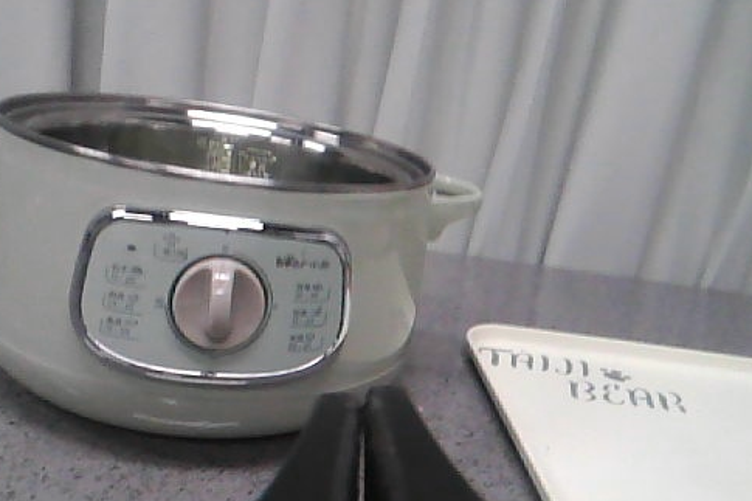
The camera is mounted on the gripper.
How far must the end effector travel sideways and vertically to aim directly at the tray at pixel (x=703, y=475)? 0.190 m to the right, 0.195 m down
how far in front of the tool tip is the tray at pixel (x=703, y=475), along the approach 0.237 m
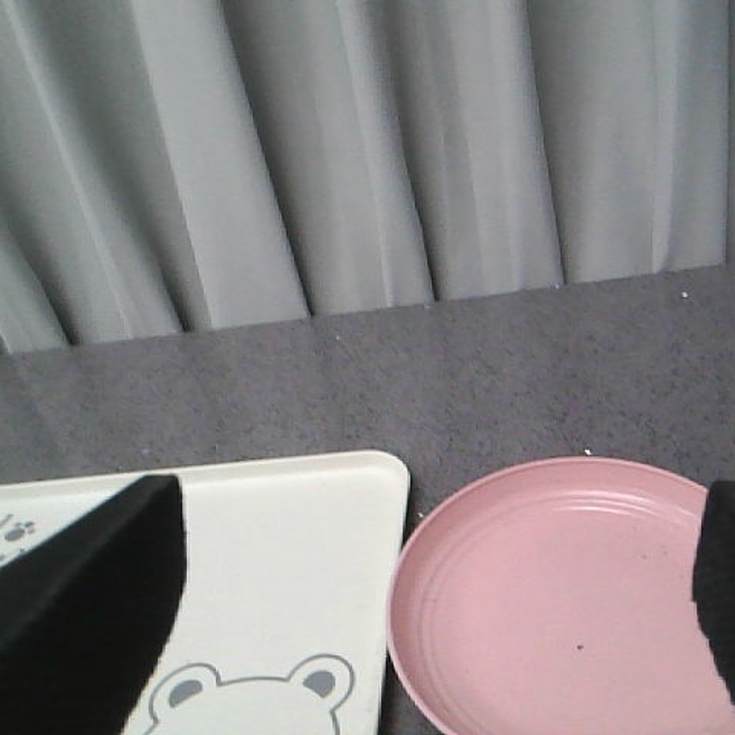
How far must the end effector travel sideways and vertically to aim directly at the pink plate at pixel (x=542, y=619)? 0.051 m to the right, 0.201 m down
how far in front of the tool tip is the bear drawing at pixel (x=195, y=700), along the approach 0.192 m
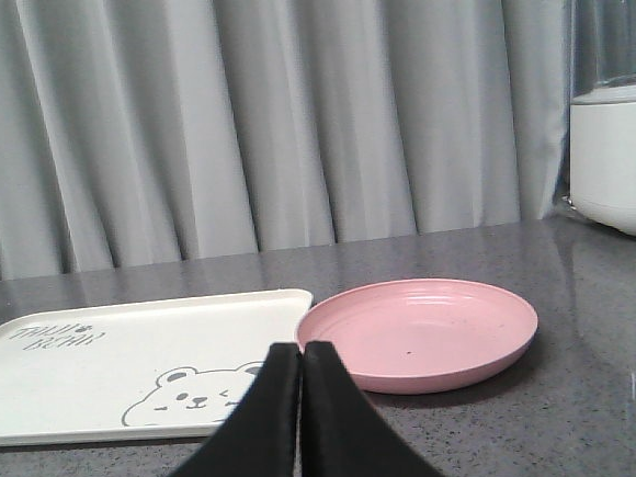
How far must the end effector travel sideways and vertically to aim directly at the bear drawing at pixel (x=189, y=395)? 0.086 m to the left, 0.195 m down
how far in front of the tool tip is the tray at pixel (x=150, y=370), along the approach 0.316 m
